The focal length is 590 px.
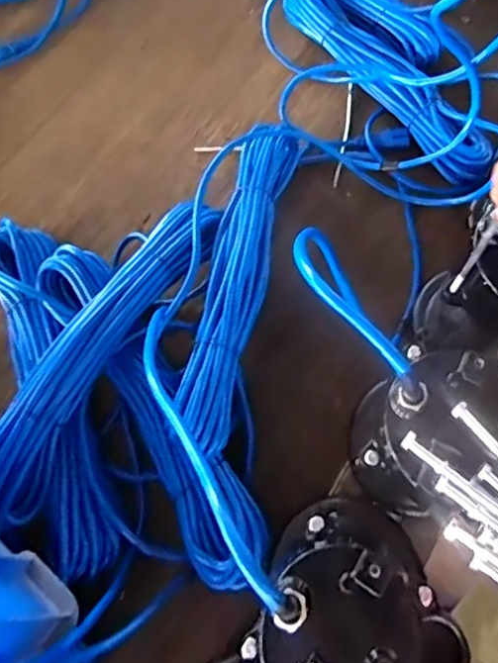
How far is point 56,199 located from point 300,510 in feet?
1.46

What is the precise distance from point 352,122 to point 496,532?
514 millimetres

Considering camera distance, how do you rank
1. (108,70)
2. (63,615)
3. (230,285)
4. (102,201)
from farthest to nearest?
1. (108,70)
2. (102,201)
3. (230,285)
4. (63,615)

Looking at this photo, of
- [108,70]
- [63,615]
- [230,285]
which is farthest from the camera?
[108,70]

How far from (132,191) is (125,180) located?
1.8cm

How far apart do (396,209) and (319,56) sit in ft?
0.78

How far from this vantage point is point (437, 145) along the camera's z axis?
62.1 cm

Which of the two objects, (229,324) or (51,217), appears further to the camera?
(51,217)

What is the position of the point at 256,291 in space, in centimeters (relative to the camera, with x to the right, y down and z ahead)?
(0.9, -4.2, 58.2)

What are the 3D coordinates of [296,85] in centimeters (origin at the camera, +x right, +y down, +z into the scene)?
(5.7, -30.2, 67.8)

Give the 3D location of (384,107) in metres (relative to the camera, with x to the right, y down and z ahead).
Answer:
(0.165, -0.273, 0.670)

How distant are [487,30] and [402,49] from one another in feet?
0.49

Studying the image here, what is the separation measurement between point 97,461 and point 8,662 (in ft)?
0.52

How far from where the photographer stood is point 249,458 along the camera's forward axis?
1.944 feet

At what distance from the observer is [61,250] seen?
620 millimetres

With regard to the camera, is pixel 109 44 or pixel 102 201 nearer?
pixel 102 201

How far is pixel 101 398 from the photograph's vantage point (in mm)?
612

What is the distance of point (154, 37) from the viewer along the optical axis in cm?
79.2

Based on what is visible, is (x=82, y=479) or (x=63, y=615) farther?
(x=82, y=479)

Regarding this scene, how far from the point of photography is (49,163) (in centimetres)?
73.3

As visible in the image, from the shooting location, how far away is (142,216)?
690 mm

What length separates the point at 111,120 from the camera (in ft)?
2.46

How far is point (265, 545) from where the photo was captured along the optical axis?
55.6 centimetres
